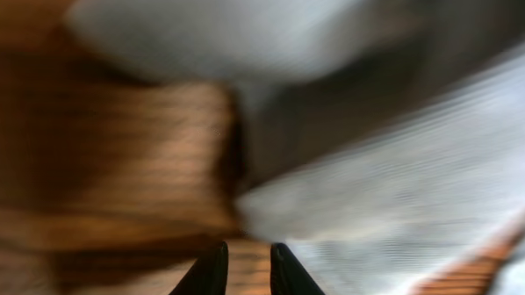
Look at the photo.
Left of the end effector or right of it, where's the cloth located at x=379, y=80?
I'm going with right.
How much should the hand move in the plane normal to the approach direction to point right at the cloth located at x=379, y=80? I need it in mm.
You'd move 50 millimeters to the right and 50 millimeters up.
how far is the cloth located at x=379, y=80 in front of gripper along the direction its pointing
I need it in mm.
Around 40 millimeters to go.
